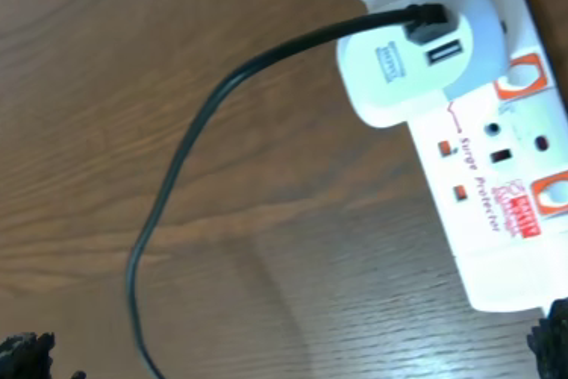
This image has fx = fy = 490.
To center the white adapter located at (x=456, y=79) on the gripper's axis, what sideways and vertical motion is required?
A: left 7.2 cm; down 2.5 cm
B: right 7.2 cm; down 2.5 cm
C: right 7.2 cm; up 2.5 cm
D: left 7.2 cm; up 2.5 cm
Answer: C
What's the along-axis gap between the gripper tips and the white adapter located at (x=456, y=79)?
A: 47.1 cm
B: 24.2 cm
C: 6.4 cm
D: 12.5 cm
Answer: D
